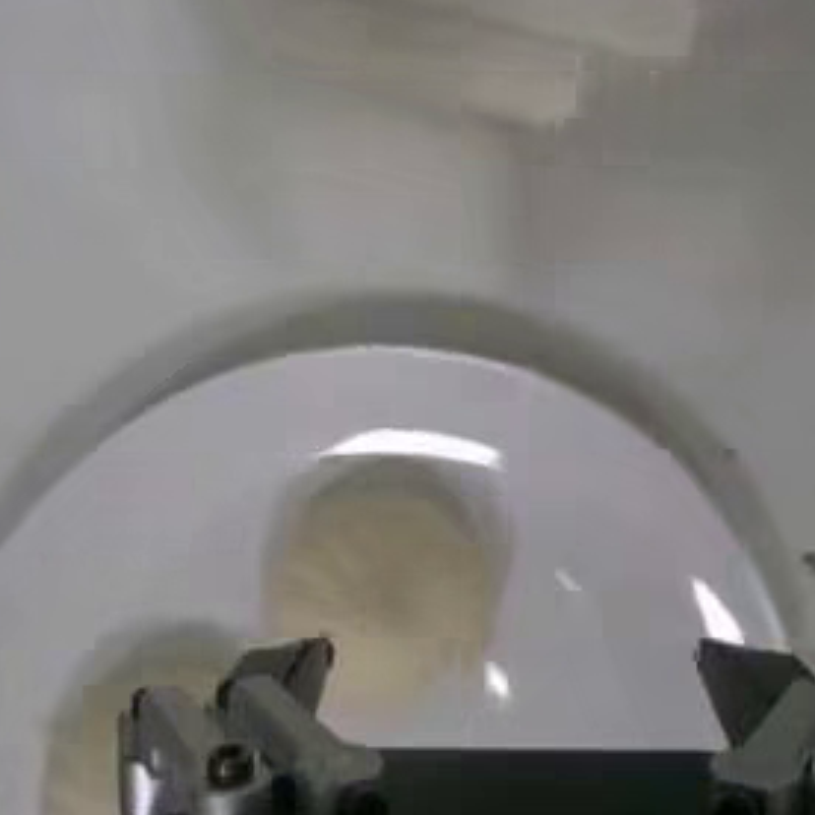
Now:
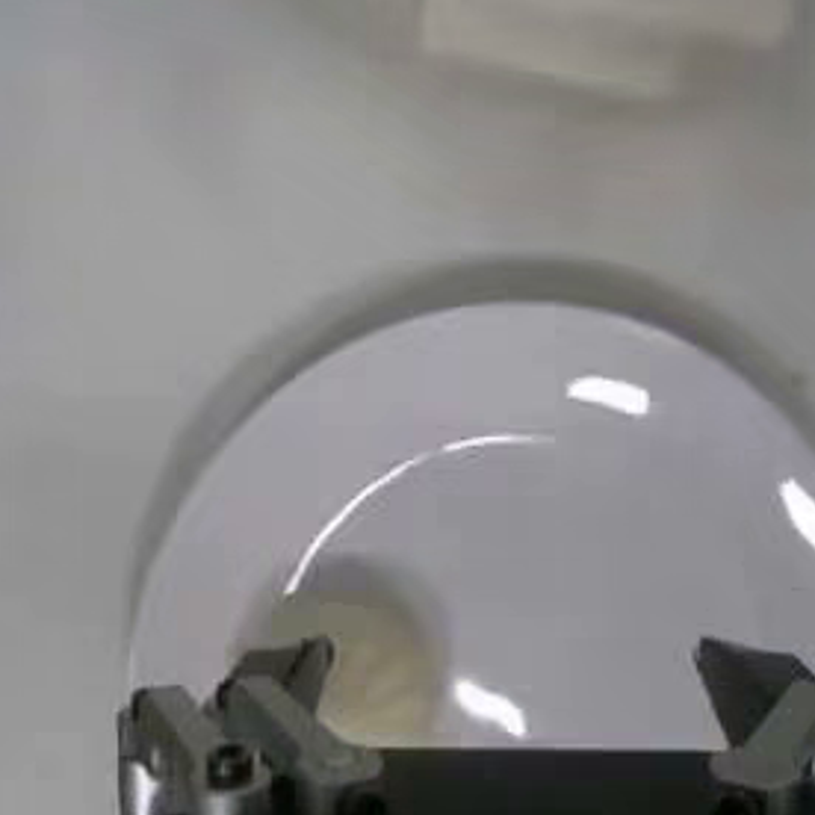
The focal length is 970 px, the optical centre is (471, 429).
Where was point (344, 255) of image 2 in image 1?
[223, 280]
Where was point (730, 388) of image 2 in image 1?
[659, 458]
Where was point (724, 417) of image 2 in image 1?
[651, 491]
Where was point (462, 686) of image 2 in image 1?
hidden
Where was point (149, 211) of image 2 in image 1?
out of view
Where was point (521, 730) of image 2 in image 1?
out of view
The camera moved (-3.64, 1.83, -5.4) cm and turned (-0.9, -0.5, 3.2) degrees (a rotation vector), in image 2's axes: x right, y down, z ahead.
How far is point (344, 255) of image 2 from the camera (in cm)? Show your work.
In image 1: (223, 280)
Lens distortion: small
Without the rotation = (223, 280) rotated by (0.9, 0.5, -3.2) degrees = (223, 279)
Disparity in x = 223 − 344 = -121 px
Pixels from centre = 223 − 471 = -248 px
Depth = (focal length × move right − pixels from centre × move ahead) / disparity = (970 × (-3.64) − (-248) × (-5.4)) / (-121) = (-3530.8 − 1339.2) / (-121) = -4870 / (-121) = 40.2 cm
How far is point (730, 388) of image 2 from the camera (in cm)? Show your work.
In image 1: (659, 458)
Lens distortion: small
Without the rotation = (659, 458) rotated by (0.9, 0.5, -3.2) degrees = (669, 432)
Disparity in x = 669 − 730 = -61 px
Pixels from centre = 669 − 471 = 198 px
Depth = (focal length × move right − pixels from centre × move ahead) / disparity = (970 × (-3.64) − 198 × (-5.4)) / (-61) = (-3530.8 − (-1069.2)) / (-61) = -2461.6 / (-61) = 40.4 cm
